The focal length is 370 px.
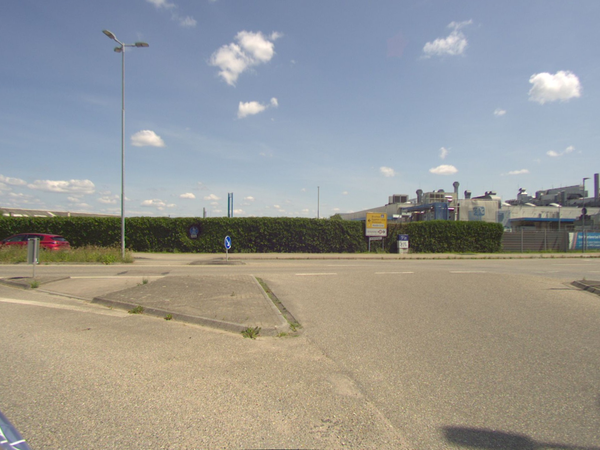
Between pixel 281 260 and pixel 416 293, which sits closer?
pixel 416 293

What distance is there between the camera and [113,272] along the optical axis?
14.1 meters

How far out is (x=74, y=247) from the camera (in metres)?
19.6

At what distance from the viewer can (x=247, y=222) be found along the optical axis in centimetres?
2639

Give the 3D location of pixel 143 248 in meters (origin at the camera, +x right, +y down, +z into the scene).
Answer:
(-10.86, 1.57, 25.47)

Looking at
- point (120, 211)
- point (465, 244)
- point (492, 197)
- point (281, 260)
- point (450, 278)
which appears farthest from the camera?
point (492, 197)

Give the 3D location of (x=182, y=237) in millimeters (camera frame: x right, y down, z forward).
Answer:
(-8217, 829, 25845)

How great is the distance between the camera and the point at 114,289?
32.3 ft

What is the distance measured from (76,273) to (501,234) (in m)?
30.8

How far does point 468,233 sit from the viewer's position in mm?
30508

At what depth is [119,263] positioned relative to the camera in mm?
16607

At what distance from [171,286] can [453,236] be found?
1006 inches

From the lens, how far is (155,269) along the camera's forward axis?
1557cm

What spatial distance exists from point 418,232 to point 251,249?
12.8 m

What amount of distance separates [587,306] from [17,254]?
19448mm

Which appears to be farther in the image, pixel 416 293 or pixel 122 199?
pixel 122 199

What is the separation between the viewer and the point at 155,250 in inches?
1006

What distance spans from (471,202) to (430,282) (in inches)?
2244

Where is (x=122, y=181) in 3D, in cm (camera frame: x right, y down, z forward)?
(-837, -199, 1730)

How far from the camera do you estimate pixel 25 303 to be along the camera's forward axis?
7812 mm

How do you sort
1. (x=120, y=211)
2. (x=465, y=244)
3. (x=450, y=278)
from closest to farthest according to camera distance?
(x=450, y=278)
(x=120, y=211)
(x=465, y=244)

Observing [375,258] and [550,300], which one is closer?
[550,300]

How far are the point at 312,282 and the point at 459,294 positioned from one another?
4391 mm
